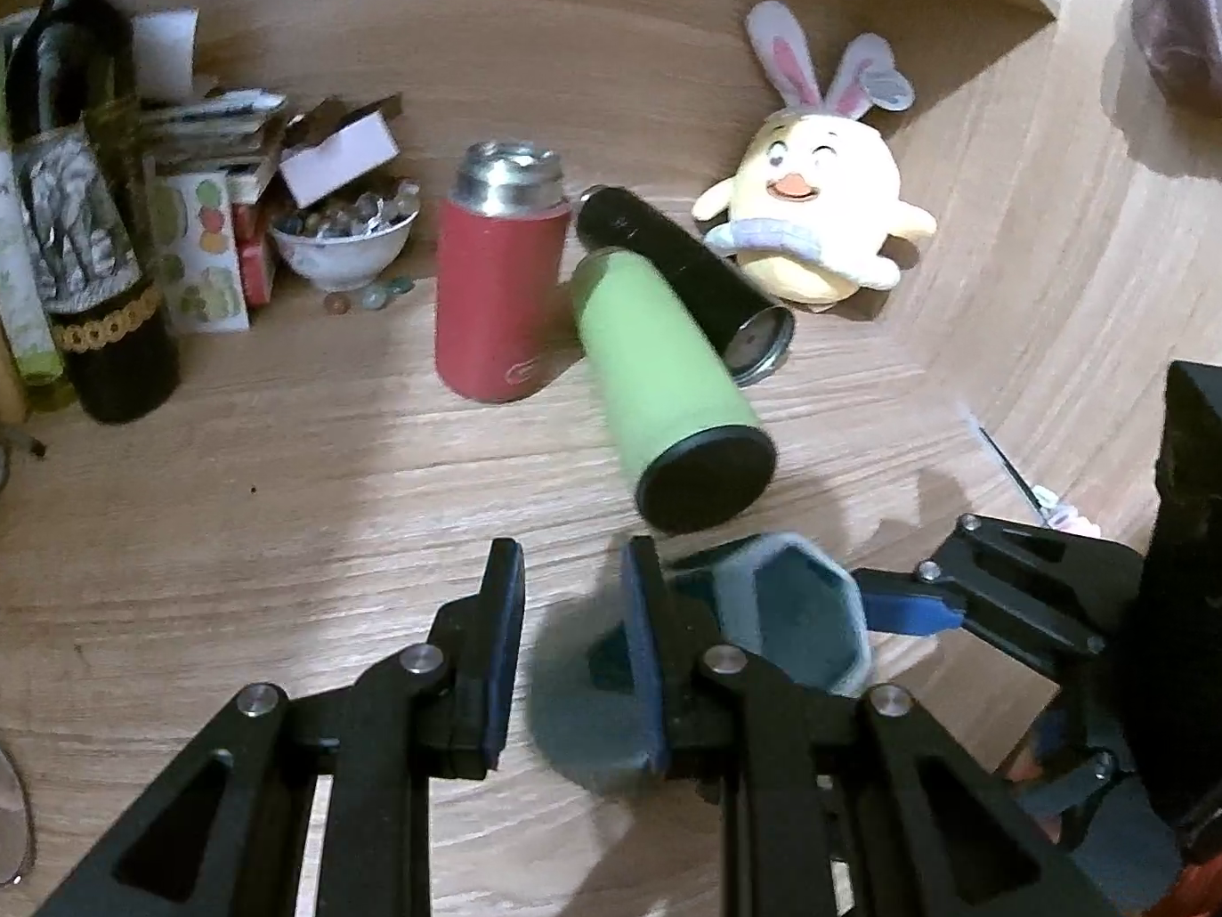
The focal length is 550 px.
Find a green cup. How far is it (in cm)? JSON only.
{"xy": [697, 455], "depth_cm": 20.8}
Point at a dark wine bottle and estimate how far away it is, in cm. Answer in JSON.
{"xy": [118, 370], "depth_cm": 20.2}
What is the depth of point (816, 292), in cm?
41.1
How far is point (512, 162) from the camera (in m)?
0.214
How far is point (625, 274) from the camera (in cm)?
30.0
